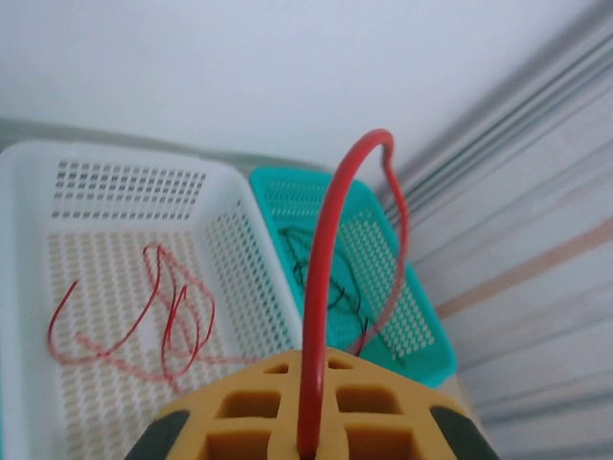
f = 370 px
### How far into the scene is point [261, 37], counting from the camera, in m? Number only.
0.43

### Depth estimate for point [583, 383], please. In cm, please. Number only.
62

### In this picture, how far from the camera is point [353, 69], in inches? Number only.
21

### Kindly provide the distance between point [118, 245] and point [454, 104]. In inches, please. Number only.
25

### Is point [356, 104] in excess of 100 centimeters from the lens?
no

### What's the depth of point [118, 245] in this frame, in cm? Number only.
45

